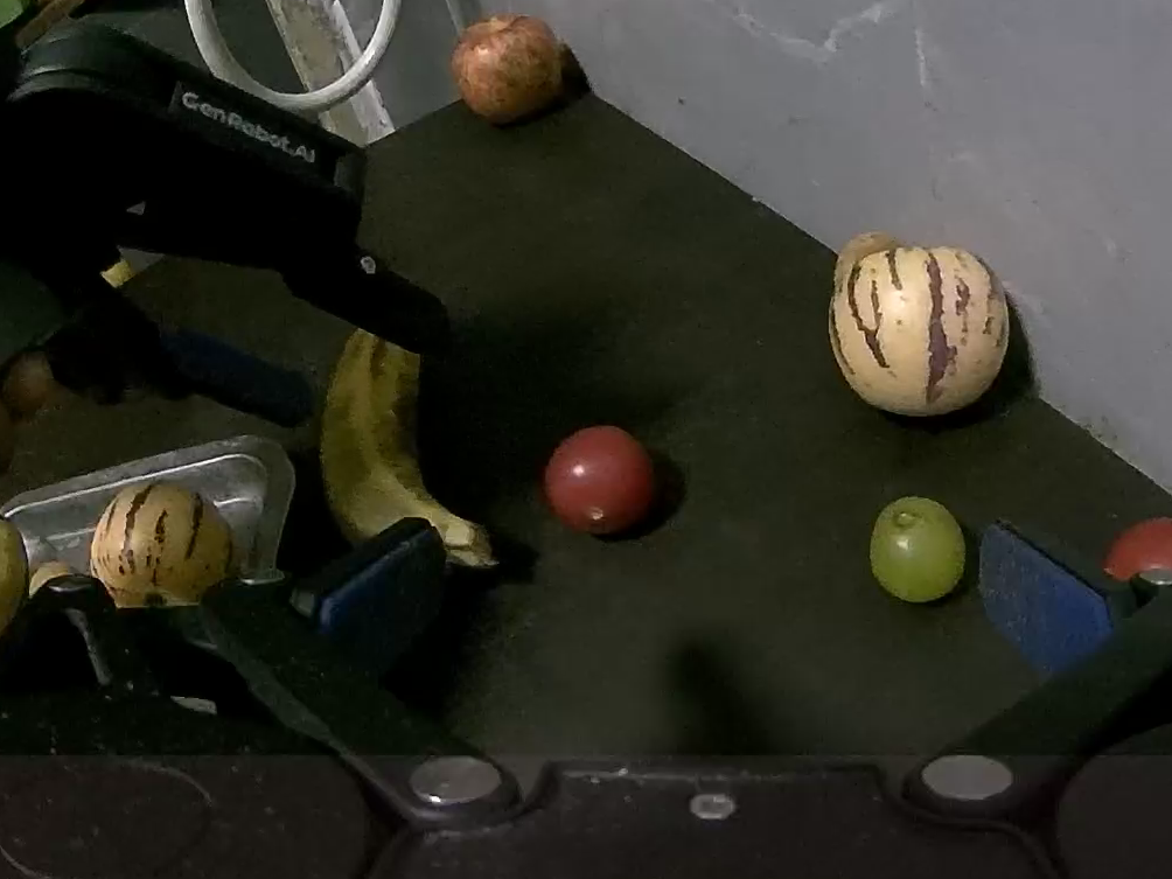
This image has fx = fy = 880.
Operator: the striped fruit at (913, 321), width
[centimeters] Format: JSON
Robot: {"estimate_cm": 5.2}
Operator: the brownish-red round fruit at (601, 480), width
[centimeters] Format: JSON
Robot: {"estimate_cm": 3.2}
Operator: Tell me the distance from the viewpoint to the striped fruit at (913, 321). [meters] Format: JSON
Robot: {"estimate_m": 0.230}
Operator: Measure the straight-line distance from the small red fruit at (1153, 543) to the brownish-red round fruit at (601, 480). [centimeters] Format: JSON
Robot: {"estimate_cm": 14.4}
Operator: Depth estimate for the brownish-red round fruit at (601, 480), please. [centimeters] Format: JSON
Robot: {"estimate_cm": 23.6}
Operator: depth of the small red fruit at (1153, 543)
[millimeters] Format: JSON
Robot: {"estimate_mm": 179}
